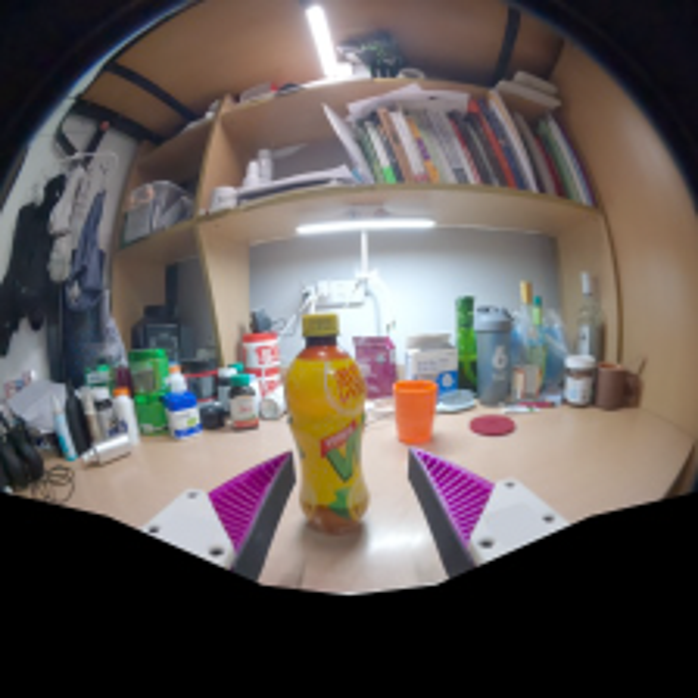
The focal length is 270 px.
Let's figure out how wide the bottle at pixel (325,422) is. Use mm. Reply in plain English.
The width across the bottle at pixel (325,422) works out to 57 millimeters.
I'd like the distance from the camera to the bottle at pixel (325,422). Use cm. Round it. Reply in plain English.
Along the camera's viewing axis, the bottle at pixel (325,422) is 20 centimeters out.
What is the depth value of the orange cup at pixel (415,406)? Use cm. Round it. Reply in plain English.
Seen from the camera, the orange cup at pixel (415,406) lies at a depth of 41 centimeters.
